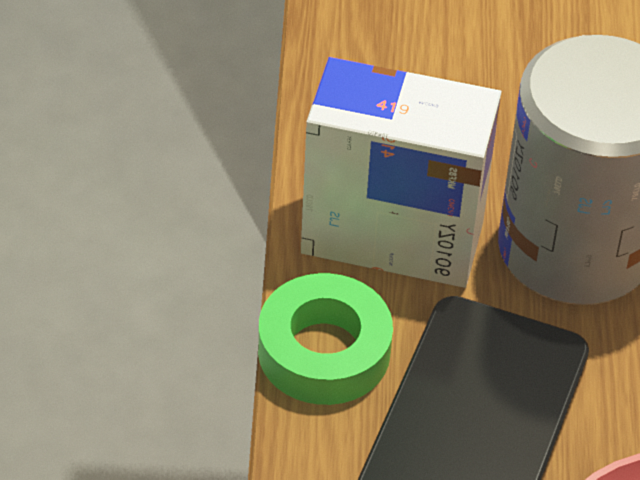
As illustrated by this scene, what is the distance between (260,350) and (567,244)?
0.15m

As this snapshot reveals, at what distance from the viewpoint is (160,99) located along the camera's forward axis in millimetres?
1960

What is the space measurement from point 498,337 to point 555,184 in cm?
8.0

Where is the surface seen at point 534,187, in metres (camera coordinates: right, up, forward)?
(0.095, 0.023, 1.001)

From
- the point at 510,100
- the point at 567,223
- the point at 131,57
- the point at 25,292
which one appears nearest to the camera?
the point at 567,223

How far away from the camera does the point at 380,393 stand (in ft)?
3.32

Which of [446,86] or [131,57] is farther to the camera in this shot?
[131,57]

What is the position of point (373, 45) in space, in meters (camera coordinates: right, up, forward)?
(0.027, 0.100, 1.155)

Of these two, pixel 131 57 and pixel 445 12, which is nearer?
pixel 445 12

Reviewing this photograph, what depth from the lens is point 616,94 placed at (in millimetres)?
984

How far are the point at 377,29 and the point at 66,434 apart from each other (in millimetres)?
661

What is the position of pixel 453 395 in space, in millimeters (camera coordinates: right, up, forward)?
(59, -69, 1002)

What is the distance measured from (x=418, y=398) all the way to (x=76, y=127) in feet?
3.22

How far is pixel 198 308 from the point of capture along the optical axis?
181.2 cm

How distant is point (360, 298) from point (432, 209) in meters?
0.05

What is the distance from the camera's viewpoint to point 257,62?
1.99m

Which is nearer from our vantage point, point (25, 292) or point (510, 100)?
point (510, 100)

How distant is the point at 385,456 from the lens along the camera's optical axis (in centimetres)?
97.9

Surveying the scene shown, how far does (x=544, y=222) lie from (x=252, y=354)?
79.5 cm

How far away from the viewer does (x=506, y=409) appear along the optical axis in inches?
39.30

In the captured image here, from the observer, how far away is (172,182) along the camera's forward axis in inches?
74.73

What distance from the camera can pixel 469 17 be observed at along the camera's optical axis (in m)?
1.17

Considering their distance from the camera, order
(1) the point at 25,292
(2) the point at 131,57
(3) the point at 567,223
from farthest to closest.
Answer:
(2) the point at 131,57
(1) the point at 25,292
(3) the point at 567,223
